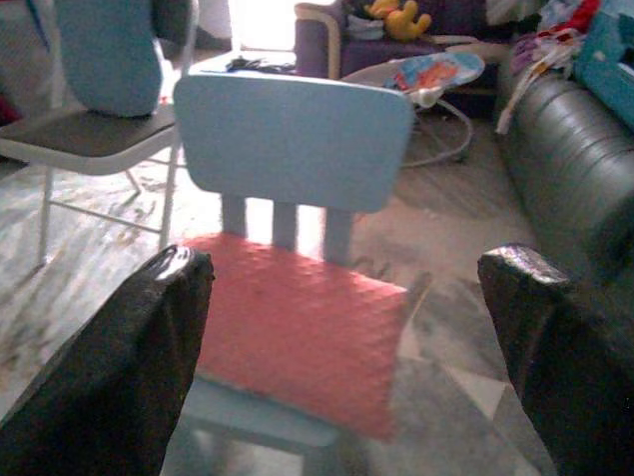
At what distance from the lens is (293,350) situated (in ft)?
1.79

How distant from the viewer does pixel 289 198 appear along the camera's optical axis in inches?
25.20

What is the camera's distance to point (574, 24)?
1278 mm

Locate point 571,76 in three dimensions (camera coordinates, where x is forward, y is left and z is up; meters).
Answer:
(1.174, -0.745, 0.472)

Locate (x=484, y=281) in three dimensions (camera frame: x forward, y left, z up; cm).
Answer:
(10.0, -4.1, -1.1)

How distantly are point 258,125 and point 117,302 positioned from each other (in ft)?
1.82

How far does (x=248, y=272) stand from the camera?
2.053ft

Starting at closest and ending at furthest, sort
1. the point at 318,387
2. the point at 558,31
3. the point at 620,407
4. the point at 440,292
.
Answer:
the point at 620,407, the point at 318,387, the point at 440,292, the point at 558,31

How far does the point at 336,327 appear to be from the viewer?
0.57 meters

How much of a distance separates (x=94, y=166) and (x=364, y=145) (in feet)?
2.01

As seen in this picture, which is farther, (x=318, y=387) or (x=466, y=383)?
(x=466, y=383)

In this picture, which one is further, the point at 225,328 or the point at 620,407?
the point at 225,328

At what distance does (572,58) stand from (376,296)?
106.9 cm

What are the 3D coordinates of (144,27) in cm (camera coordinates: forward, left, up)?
(92.2, 39.6, 48.2)

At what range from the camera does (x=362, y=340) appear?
0.56 metres

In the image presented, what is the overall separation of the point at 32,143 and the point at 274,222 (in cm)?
65.3

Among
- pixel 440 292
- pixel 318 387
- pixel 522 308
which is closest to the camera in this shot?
pixel 522 308

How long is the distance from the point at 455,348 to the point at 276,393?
0.58m

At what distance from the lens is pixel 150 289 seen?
0.07m

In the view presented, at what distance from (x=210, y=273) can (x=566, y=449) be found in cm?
8.2

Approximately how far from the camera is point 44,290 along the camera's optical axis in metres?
1.12

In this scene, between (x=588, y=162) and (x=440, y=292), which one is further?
(x=440, y=292)

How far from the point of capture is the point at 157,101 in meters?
1.00
